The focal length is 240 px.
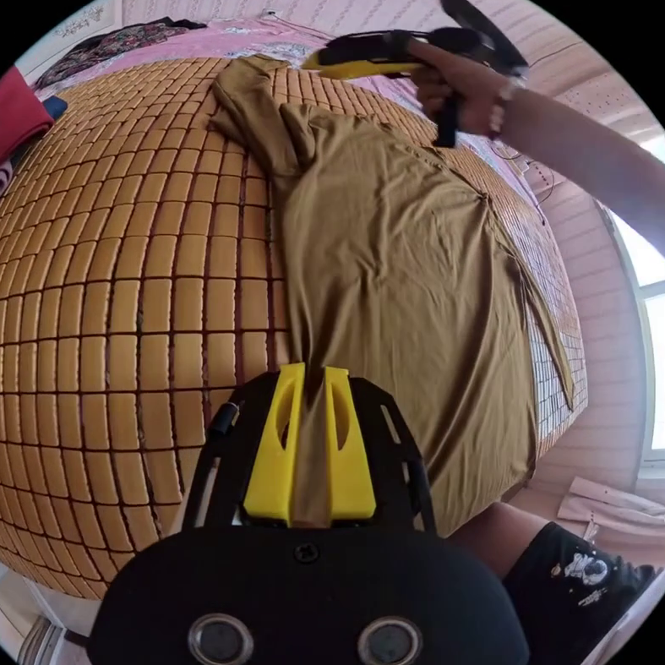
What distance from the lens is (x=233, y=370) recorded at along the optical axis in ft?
0.58

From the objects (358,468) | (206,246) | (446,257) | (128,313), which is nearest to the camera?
(358,468)

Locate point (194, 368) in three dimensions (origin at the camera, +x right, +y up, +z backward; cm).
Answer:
(-10.8, -2.6, -16.5)

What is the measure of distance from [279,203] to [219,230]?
74 mm

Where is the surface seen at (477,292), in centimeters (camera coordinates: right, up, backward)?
(23.7, 7.0, -34.9)

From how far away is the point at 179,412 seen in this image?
152 mm

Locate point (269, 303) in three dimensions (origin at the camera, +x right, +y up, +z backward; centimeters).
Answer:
(-5.5, 2.6, -20.4)

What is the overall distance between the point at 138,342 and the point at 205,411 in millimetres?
79

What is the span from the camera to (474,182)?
529 mm

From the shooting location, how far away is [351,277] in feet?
0.80

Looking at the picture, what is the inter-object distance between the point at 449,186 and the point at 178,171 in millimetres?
501

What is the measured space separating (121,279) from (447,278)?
0.38m

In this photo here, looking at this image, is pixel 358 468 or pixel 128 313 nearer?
pixel 358 468

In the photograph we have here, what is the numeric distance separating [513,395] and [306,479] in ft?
1.26

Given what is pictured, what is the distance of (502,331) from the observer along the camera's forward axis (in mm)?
357

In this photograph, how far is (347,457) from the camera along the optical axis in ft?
0.23

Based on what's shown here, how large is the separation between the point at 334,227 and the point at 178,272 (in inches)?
6.65

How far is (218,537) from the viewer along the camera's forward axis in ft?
0.13

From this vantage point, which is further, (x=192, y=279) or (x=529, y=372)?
(x=529, y=372)

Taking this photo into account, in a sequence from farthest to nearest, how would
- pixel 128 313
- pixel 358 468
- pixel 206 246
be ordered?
pixel 206 246, pixel 128 313, pixel 358 468

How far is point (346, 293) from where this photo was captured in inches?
9.22

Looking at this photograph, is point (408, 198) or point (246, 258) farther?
point (408, 198)

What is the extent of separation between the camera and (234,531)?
0.04 metres
